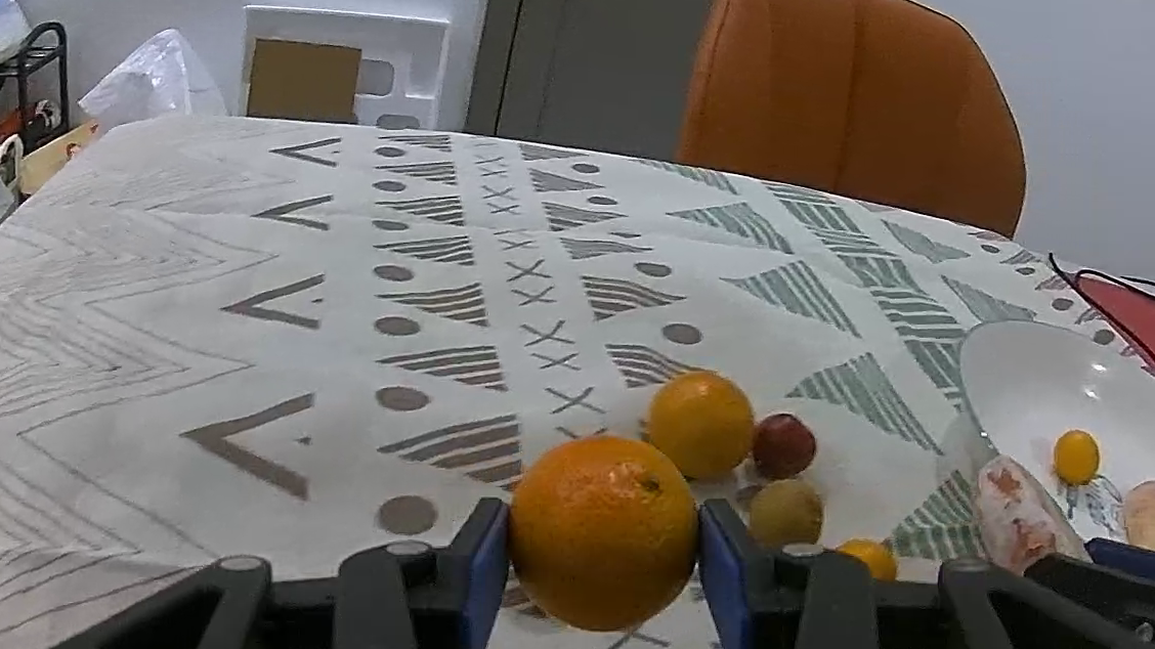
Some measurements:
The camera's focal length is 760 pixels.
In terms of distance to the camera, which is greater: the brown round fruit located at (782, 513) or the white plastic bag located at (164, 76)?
The more distant is the white plastic bag.
